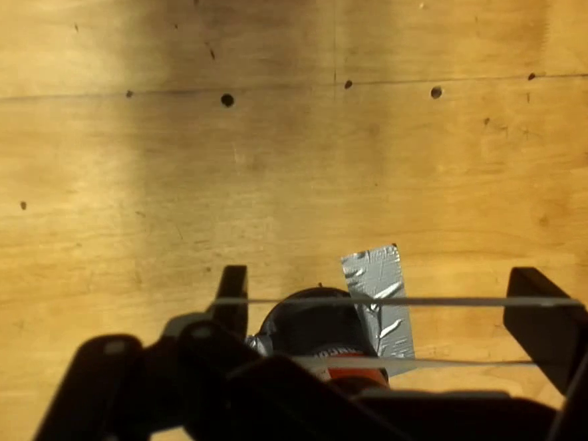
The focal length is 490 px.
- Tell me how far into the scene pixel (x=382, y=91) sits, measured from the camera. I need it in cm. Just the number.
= 36.8
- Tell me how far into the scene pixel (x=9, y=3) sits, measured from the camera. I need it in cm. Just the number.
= 31.6
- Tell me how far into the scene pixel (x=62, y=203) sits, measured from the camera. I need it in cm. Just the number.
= 35.9
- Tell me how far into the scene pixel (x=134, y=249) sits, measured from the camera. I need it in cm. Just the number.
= 37.8
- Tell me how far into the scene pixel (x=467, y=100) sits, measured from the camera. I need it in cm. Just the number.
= 38.0
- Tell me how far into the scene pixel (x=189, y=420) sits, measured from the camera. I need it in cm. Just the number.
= 11.6
